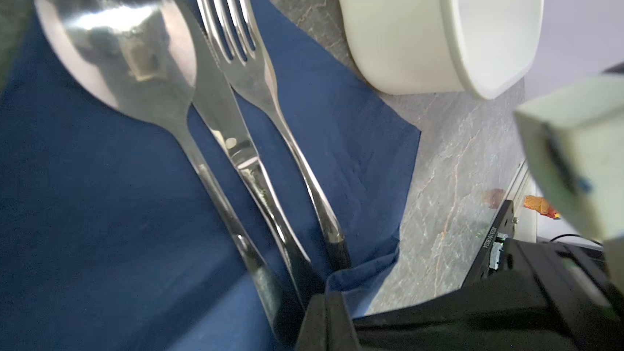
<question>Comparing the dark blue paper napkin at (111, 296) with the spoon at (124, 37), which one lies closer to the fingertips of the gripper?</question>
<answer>the dark blue paper napkin</answer>
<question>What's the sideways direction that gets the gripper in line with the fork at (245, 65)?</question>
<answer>left</answer>
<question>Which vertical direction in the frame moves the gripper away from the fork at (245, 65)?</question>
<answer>down</answer>
